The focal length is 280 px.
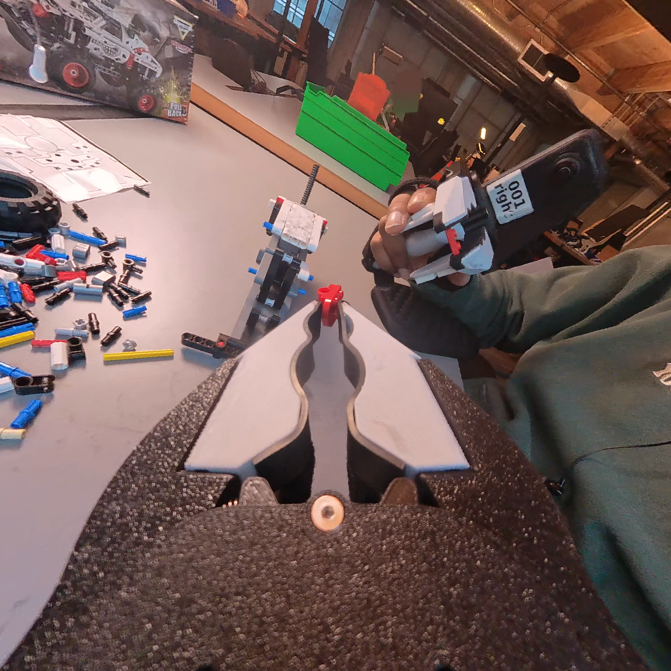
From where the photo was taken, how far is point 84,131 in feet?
1.12

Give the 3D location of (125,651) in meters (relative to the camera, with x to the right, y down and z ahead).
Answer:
(-0.028, 0.042, 0.038)

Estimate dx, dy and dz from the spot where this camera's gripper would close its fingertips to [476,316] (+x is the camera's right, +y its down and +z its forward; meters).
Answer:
(0.210, -0.014, 0.266)

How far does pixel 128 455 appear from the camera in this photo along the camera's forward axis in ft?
0.51

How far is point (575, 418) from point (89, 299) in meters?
0.42

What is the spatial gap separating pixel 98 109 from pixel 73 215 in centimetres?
27.1

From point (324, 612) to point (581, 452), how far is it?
0.30m

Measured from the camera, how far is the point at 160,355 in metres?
0.20

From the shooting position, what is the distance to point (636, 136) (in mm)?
4784

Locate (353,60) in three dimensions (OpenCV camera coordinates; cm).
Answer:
(29.7, -453.6, 465.1)

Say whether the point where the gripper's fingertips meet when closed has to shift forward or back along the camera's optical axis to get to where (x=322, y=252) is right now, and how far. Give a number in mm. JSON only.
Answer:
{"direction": "forward", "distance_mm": 272}

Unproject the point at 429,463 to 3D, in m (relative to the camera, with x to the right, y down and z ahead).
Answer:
(0.022, 0.030, 0.065)

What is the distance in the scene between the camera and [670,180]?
177.21 inches

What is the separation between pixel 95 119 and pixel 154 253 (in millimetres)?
279

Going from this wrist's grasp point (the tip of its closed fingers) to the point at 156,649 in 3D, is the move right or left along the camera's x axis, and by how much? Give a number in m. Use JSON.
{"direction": "left", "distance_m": 0.024}

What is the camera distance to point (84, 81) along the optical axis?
37.3 centimetres

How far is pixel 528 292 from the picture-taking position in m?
0.41

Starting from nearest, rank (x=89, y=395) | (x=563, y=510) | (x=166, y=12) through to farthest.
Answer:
(x=89, y=395)
(x=563, y=510)
(x=166, y=12)

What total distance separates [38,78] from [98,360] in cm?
24.8

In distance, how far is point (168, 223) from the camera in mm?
303

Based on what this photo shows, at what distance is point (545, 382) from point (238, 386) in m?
0.33

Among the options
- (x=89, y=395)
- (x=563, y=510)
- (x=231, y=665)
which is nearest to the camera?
(x=231, y=665)

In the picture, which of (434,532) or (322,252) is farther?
(322,252)

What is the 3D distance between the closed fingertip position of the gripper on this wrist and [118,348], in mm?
155

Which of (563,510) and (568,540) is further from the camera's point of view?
(563,510)

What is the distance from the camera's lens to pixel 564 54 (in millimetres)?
4594

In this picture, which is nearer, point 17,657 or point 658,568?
point 17,657
